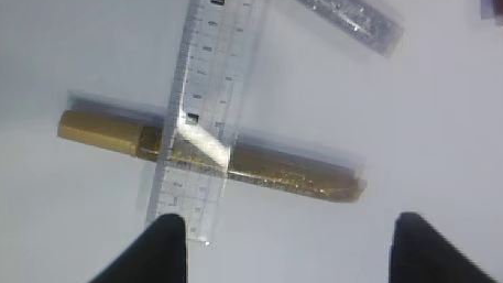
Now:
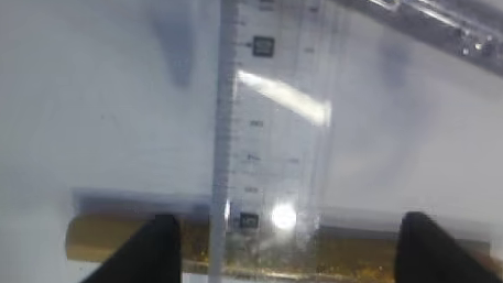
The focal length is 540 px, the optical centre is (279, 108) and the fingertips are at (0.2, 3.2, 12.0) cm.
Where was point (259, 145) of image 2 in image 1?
[206, 65]
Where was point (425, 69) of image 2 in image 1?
[316, 32]
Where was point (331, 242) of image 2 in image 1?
[244, 151]
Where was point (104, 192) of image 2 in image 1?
[90, 96]
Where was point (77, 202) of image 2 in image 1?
[71, 100]
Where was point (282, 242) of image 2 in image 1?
[211, 143]
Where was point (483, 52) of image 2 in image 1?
[350, 23]
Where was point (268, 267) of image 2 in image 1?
[199, 160]
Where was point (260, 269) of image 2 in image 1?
[194, 160]
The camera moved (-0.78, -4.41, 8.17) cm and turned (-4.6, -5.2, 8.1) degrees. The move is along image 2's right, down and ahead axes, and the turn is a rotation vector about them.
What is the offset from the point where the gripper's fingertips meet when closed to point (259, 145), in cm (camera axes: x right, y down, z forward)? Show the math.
Match in image 1: (206, 65)
Lens distortion: small
Without the rotation = (206, 65) rotated by (4.6, 5.2, -8.1) degrees = (246, 29)
Parallax in y = 29 - 145 = -116 px
Pixels from centre = 29 - 108 = -79 px
Depth = (focal length * move down - pixels from centre * move ahead) / parallax = (540 * (-4.41) - (-79) * 8.17) / (-116) = (-2381.4 - (-645.43)) / (-116) = -1735.97 / (-116) = 15.0 cm
Right of the camera = (x - centre x) * depth / focal length = (259 - 279) * 15.0 / 540 = -0.6 cm
Down from the camera = (y - centre y) * depth / focal length = (145 - 108) * 15.0 / 540 = 1.0 cm
From the fingertips = (right, down, depth) - fingertips = (-0.6, 1.0, 15.0) - (0.2, 3.2, 12.0) = (-0.8, -2.2, 3.0) cm
Would closing now pinch that exact spot? no
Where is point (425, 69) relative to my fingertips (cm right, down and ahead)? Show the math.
Match in image 1: (316, 32)
Lens distortion: small
Without the rotation = (316, 32) rotated by (4.6, 5.2, -8.1) degrees = (352, -22)
Parallax in y = -22 - 69 = -91 px
Pixels from centre = -22 - 108 = -130 px
Depth = (focal length * move down - pixels from centre * move ahead) / parallax = (540 * (-4.41) - (-130) * 8.17) / (-91) = (-2381.4 - (-1062.1)) / (-91) = -1319.3 / (-91) = 14.5 cm
Right of the camera = (x - centre x) * depth / focal length = (425 - 279) * 14.5 / 540 = 3.9 cm
Down from the camera = (y - centre y) * depth / focal length = (69 - 108) * 14.5 / 540 = -1.0 cm
From the fingertips = (right, down, depth) - fingertips = (3.9, -1.0, 14.5) - (0.2, 3.2, 12.0) = (3.7, -4.2, 2.5) cm
Would closing now pinch that exact spot? no
